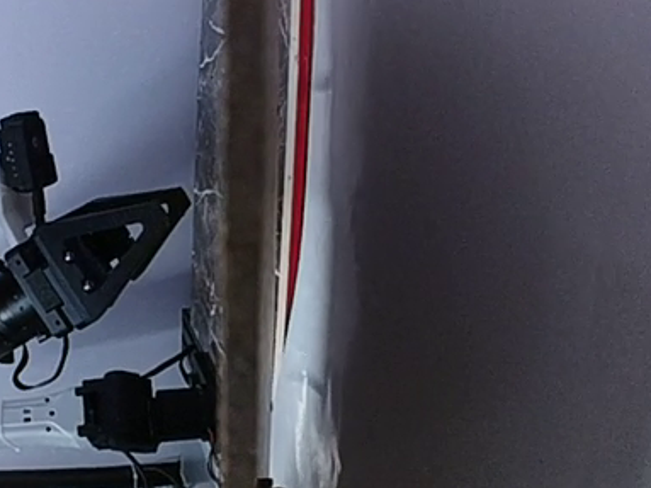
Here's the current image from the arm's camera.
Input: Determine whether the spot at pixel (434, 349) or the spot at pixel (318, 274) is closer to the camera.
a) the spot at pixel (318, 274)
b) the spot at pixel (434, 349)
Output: b
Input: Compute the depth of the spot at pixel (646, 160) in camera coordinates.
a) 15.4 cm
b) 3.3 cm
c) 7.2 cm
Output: a
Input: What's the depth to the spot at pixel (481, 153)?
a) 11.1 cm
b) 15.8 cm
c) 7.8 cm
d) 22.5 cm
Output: d
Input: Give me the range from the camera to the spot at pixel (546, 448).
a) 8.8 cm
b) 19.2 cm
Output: b
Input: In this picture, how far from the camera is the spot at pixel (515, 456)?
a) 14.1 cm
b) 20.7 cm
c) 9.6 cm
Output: b
